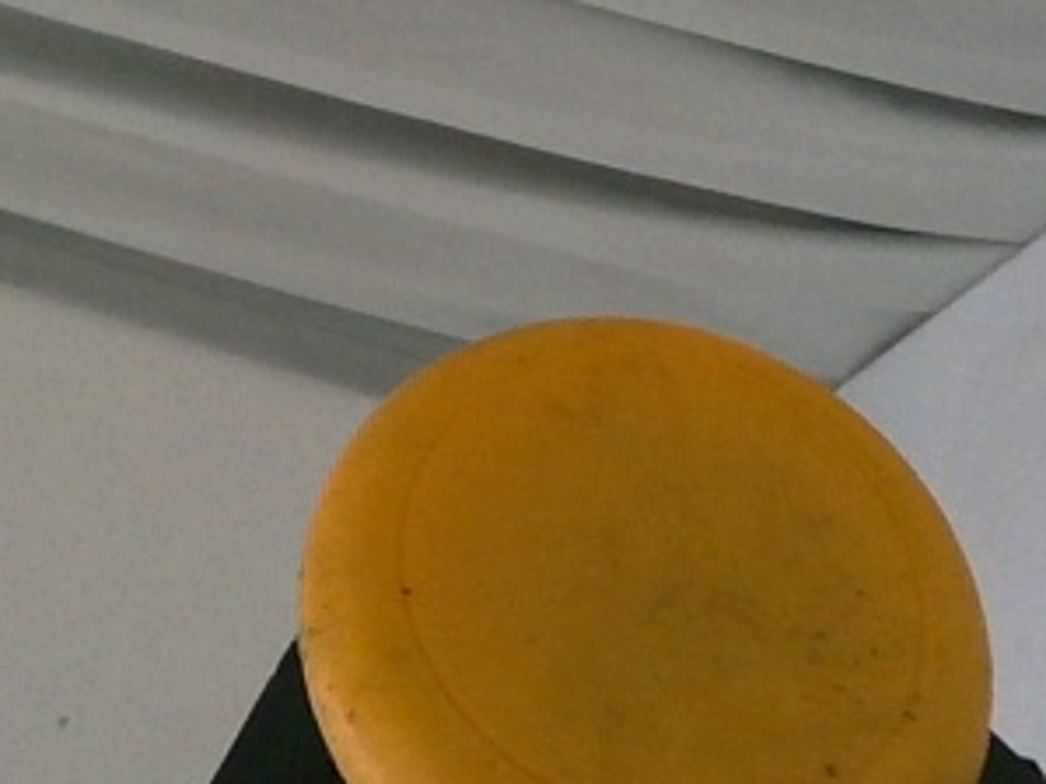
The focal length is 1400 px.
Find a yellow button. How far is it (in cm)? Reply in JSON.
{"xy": [641, 631], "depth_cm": 6.9}
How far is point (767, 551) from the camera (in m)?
0.072
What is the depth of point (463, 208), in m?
0.736
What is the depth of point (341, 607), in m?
0.070
